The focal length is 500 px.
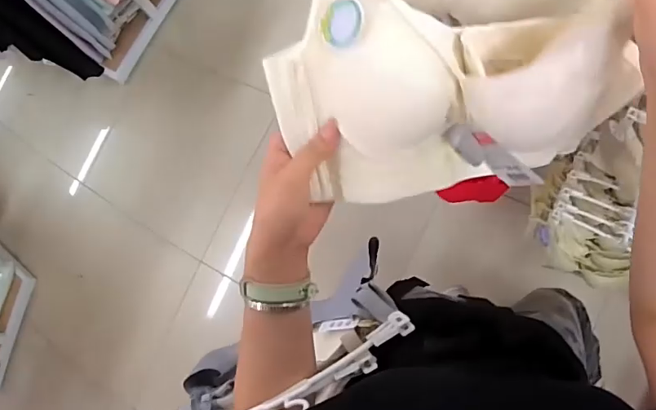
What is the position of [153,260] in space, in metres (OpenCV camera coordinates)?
(-0.597, 0.194, 1.642)

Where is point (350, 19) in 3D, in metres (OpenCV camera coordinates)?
(0.015, -0.130, 0.335)

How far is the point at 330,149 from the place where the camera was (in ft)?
1.250

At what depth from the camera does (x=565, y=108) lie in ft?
1.079

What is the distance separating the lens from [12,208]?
184.3cm

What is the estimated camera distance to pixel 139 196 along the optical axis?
1.731 metres

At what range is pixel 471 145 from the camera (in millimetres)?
381

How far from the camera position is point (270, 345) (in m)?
0.439

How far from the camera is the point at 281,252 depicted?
400 millimetres

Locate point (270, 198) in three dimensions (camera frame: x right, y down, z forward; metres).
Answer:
(-0.044, -0.005, 0.387)

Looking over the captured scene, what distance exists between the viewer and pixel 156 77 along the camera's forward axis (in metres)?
1.746

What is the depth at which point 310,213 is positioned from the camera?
40.5 cm
